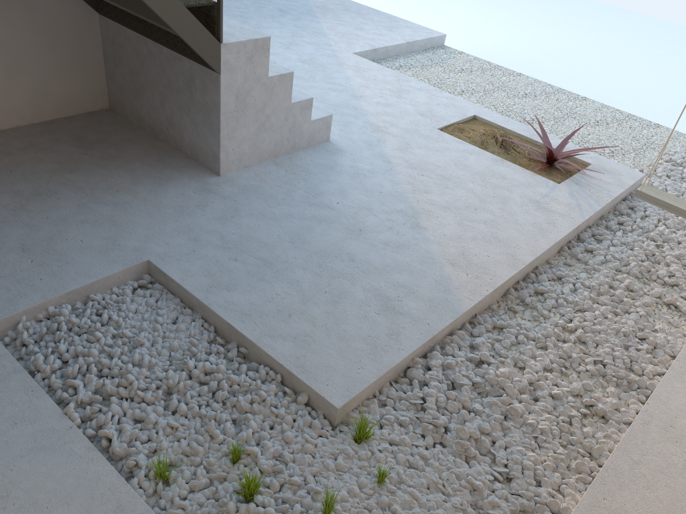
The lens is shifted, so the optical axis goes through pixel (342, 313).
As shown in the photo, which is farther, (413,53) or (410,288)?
(413,53)

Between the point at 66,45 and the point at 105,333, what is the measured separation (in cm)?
214

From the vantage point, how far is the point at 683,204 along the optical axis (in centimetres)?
320

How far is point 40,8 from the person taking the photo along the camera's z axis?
10.9ft

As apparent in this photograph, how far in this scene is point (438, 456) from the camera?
2.18 meters

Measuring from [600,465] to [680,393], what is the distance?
25.0 inches

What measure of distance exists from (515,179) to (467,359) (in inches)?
70.9

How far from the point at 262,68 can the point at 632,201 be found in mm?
2654

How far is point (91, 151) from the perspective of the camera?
11.3ft

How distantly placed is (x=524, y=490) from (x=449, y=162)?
2502 millimetres

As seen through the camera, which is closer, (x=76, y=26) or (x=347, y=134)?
(x=76, y=26)

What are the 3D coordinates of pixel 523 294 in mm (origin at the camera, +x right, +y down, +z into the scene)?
(934, -97, 3058)

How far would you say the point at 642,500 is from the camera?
213cm

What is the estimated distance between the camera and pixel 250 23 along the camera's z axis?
589 cm

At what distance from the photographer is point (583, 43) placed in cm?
1042

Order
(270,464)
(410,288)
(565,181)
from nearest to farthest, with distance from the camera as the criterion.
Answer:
(270,464), (410,288), (565,181)

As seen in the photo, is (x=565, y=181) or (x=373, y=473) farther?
(x=565, y=181)

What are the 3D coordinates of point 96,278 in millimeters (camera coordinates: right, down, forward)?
(-1075, -152, 2576)

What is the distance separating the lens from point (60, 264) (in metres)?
2.61

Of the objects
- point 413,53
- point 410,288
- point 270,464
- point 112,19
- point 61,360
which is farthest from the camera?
point 413,53

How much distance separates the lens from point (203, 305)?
8.37 feet

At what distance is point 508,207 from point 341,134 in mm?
1289

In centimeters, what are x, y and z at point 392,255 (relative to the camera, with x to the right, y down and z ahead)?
(25, -30, 303)
